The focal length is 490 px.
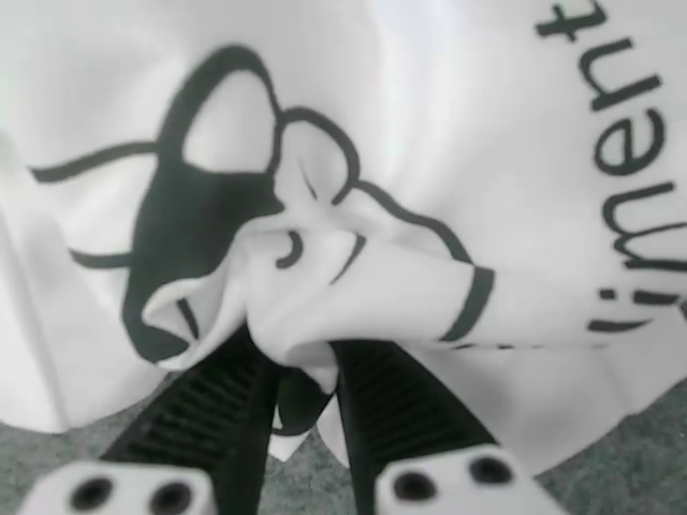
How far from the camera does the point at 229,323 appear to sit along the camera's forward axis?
4.44 inches

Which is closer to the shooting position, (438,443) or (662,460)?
(438,443)

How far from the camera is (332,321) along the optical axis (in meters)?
0.11

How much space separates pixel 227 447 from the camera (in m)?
0.08

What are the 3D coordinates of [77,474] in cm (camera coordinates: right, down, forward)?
(-3.9, 3.4, 7.4)

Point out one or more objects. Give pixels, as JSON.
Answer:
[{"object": "white shirt", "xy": [354, 162]}]

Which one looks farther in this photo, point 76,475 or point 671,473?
point 671,473

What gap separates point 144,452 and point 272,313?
38mm

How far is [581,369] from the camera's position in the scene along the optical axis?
0.13 meters

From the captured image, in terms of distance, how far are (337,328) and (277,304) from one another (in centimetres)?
1.5

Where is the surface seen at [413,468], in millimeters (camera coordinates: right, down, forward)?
(12, 34, 76)

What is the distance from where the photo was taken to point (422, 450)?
0.08m

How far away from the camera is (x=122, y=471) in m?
0.07

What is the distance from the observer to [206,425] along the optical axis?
8.7cm

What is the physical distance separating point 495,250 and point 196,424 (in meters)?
0.08

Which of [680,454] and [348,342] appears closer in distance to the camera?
[348,342]

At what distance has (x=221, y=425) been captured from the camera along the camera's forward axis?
0.09 m

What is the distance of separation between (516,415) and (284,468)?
66 mm
